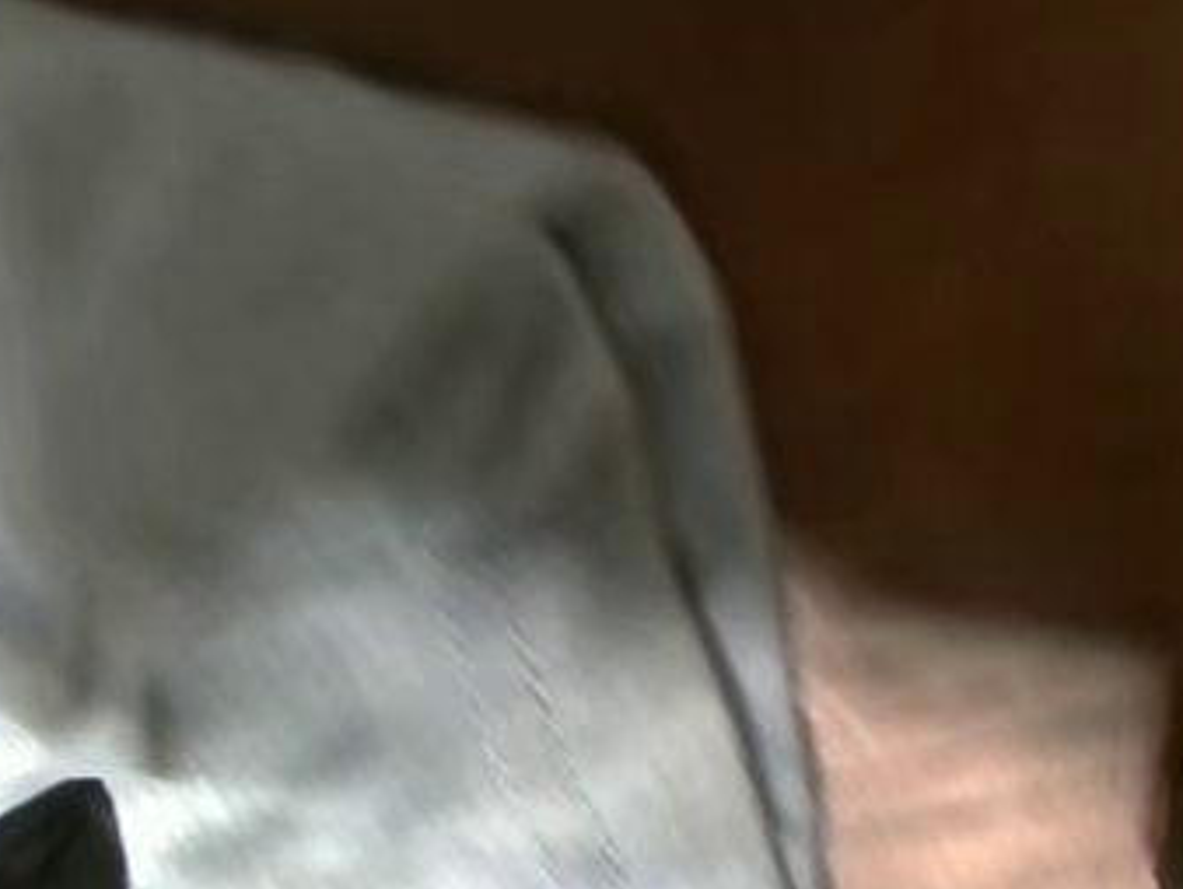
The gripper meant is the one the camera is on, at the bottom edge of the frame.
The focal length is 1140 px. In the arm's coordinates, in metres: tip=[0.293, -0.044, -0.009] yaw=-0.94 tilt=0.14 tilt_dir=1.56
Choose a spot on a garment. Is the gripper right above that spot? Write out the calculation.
Garment: pixel (138, 421)
Going straight down, the gripper lands at: (644, 817)
Gap right in the image ≈ -0.041 m
Gap up in the image ≈ 0.036 m
Image right, in the arm's axes = (cos(yaw), sin(yaw)) = (cos(-0.94), sin(-0.94)) = (0.590, -0.808)
Image up, in the arm's axes = (-sin(yaw), cos(yaw)) = (0.808, 0.590)
Move = gap right × image right + gap up × image up = -0.041 × (0.590, -0.808) + 0.036 × (0.808, 0.590) = (0.005, 0.054) m
New position = tip + move = (0.293, -0.044) + (0.005, 0.054) = (0.298, 0.010) m
Distance to move = √(0.005² + 0.054²) = 0.054 m
Lined up (within 0.02 m)? 0.054 ≥ 0.02, so no
